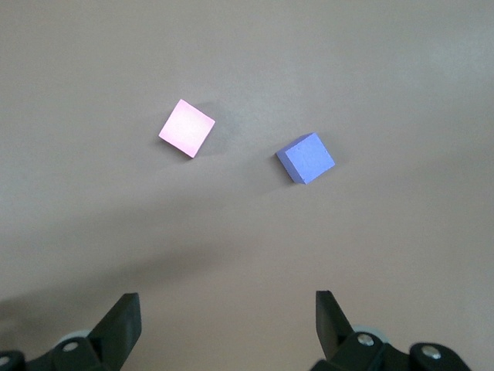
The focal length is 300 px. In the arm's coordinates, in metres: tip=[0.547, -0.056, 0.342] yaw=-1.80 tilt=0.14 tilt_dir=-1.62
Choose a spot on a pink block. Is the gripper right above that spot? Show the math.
Pink block: pixel (187, 127)
Going straight down, the gripper lands at: (212, 204)
Gap right in the image ≈ -0.035 m
Gap up in the image ≈ 0.122 m
Image right, in the arm's axes = (cos(yaw), sin(yaw)) = (cos(-1.80), sin(-1.80)) = (-0.227, -0.974)
Image up, in the arm's axes = (-sin(yaw), cos(yaw)) = (0.974, -0.227)
Move = gap right · image right + gap up · image up = -0.035 · (-0.227, -0.974) + 0.122 · (0.974, -0.227) = (0.127, 0.006) m
Target = tip + move = (0.547, -0.056) + (0.127, 0.006) = (0.674, -0.050) m
Distance to move = √(0.127² + 0.006²) = 0.127 m
Lined up (within 0.02 m)? 0.127 ≥ 0.02, so no
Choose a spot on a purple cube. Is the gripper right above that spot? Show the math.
Purple cube: pixel (306, 158)
Going straight down, the gripper lands at: (212, 204)
Gap right in the image ≈ 0.143 m
Gap up in the image ≈ 0.074 m
Image right, in the arm's axes = (cos(yaw), sin(yaw)) = (cos(-1.80), sin(-1.80)) = (-0.227, -0.974)
Image up, in the arm's axes = (-sin(yaw), cos(yaw)) = (0.974, -0.227)
Move = gap right · image right + gap up · image up = 0.143 · (-0.227, -0.974) + 0.074 · (0.974, -0.227) = (0.040, -0.156) m
Target = tip + move = (0.547, -0.056) + (0.040, -0.156) = (0.587, -0.212) m
Distance to move = √(0.040² + (-0.156)²) = 0.161 m
Lined up (within 0.02 m)? 0.161 ≥ 0.02, so no
